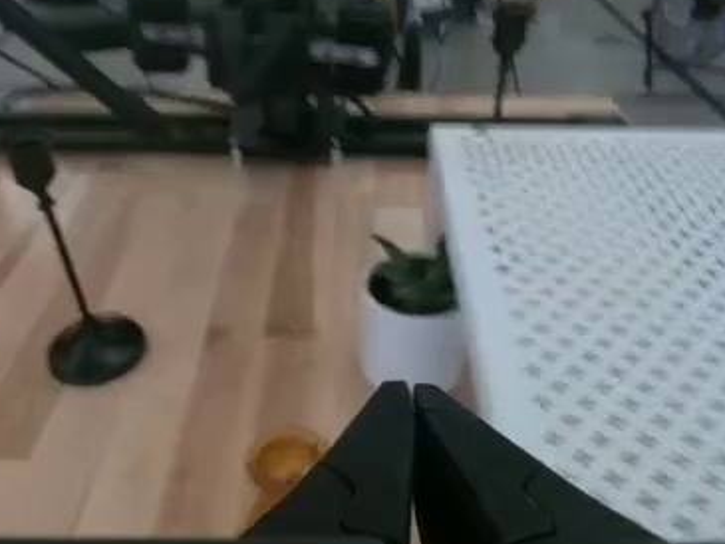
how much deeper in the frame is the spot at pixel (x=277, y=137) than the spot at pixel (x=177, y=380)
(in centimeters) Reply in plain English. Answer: 25.3cm, approximately.
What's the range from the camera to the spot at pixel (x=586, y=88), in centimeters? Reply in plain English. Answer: I'd say 303.6cm.
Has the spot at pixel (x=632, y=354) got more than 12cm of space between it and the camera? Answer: Yes.
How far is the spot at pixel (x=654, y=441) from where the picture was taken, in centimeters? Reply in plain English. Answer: 21.9cm, roughly.
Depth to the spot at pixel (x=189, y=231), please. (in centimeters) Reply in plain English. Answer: Roughly 58.3cm.
